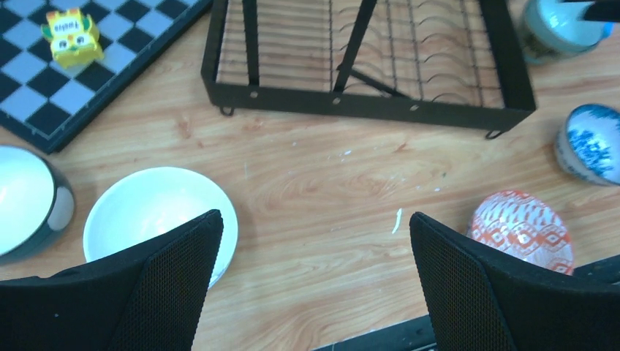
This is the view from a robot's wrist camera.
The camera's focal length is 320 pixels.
The sideways correction needed to align the end effector with the dish rack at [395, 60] is 4.5in right.
The arm's lateral step to align the jaws with the white bowl at [37, 204] is 11.6in left.
Measured left/right from the fingertips, the red-patterned bowl at [515, 224] sits 9.2in right.
In this image, the depth of the dish rack is roughly 18.8in.
